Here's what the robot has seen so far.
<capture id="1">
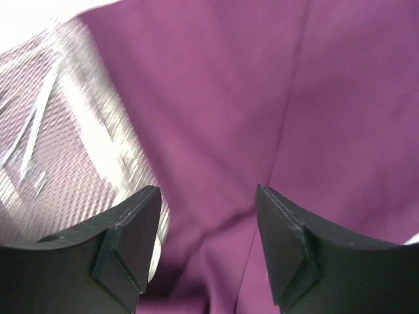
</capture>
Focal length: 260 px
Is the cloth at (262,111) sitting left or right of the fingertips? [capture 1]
right
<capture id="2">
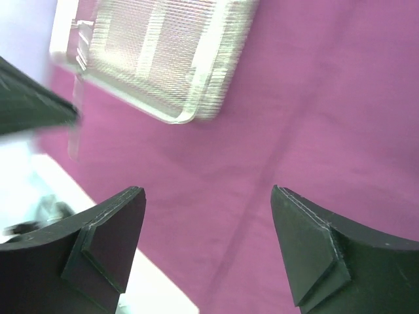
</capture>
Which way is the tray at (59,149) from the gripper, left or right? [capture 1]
left
